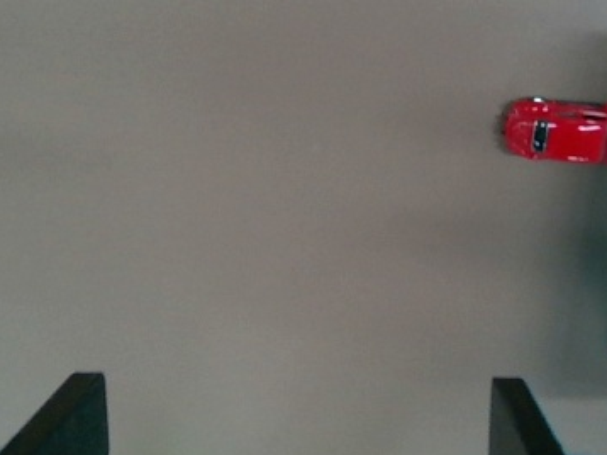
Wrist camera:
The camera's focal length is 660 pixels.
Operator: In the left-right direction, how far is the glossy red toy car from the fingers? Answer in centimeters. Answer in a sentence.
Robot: The lateral shift required before the jaws line up with the glossy red toy car is 15.8 cm right.
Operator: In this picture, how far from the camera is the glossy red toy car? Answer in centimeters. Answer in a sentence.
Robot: The camera sees the glossy red toy car at a depth of 48.9 cm.
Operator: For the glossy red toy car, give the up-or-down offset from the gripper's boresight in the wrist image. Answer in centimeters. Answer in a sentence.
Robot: Viewed through the wrist-mounted camera, the glossy red toy car is displaced vertically from the gripper's boresight by 3.7 cm up.
